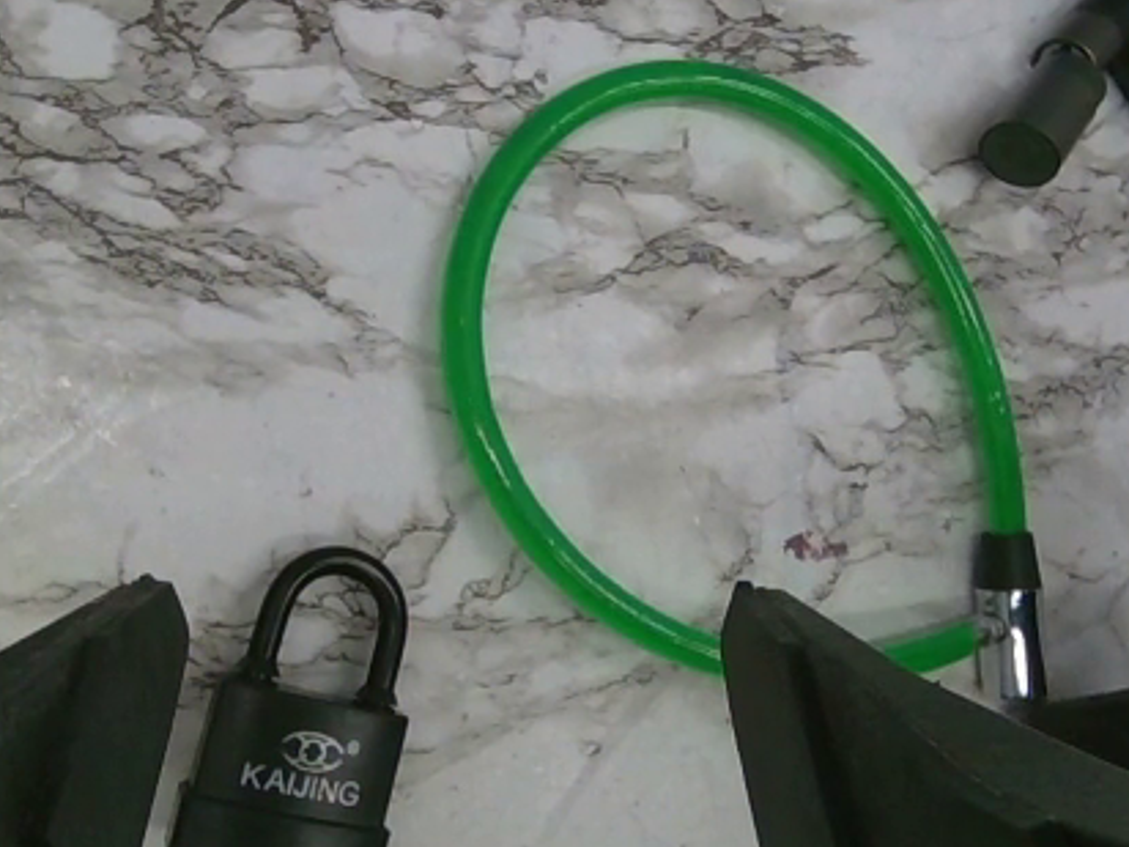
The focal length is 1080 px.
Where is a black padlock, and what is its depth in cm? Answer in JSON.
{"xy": [286, 799], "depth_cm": 27.9}
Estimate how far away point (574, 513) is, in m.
0.34
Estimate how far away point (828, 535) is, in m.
0.37
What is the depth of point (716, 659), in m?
0.32
